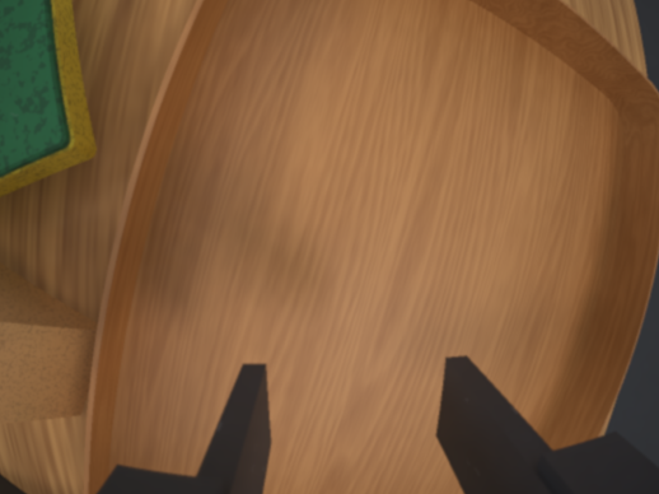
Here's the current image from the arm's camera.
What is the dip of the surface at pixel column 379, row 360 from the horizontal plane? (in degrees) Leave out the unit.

0

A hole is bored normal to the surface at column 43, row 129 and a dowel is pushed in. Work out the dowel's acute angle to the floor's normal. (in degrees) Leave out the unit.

0

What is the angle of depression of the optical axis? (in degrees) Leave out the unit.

75

